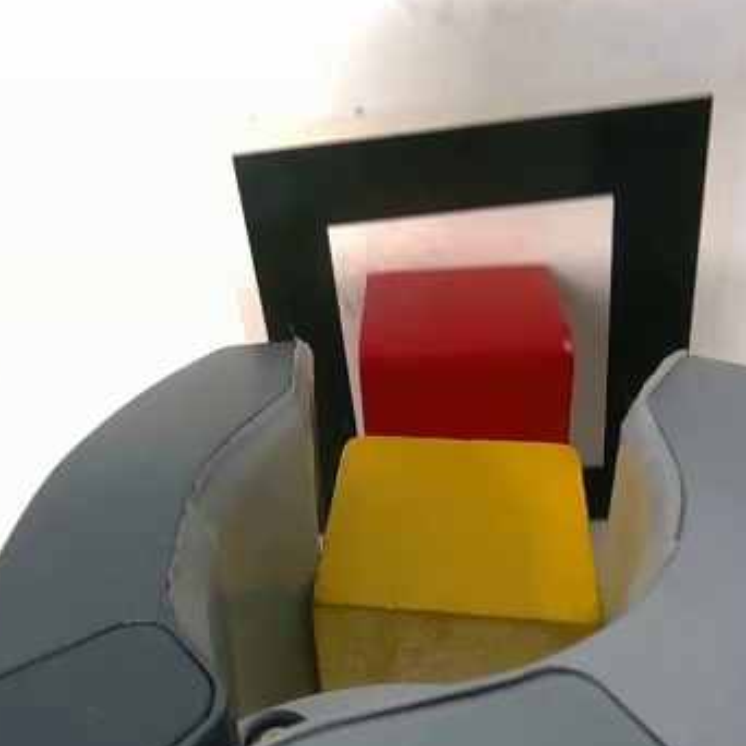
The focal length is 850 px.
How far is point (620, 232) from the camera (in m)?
0.183
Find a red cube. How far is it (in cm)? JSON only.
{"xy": [467, 356], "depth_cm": 16.2}
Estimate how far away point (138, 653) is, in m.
0.074
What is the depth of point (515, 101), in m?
0.171
